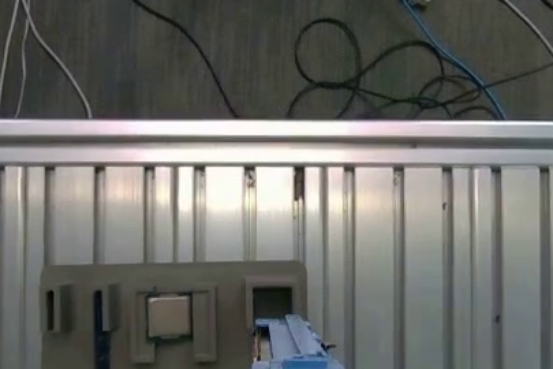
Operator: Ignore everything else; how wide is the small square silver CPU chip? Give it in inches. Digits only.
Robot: 1.3
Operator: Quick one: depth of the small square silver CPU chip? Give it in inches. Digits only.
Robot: 16.3
